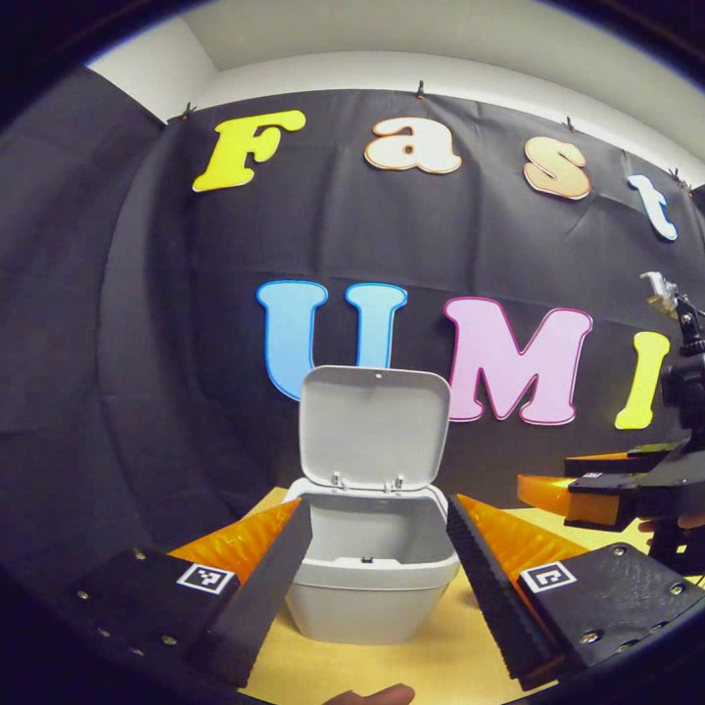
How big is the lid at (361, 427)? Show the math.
Physical size ~ 19.4 cm
Opposite edges: (300, 424), (445, 433)
Apparent size = sqrt((445 - 300)**2 + (433 - 424)**2) = 145 px
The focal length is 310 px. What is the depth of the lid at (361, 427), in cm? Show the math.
Depth = focal length * physical size / apparent size = 310 * 19.4 / 145 = 41.5 cm
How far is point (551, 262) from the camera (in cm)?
61.4
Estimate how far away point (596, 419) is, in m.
0.641
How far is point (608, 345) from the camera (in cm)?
60.9
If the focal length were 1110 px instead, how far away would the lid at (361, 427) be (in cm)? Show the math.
Depth = focal length * physical size / apparent size = 1110 * 19.4 / 145 = 148.5 cm
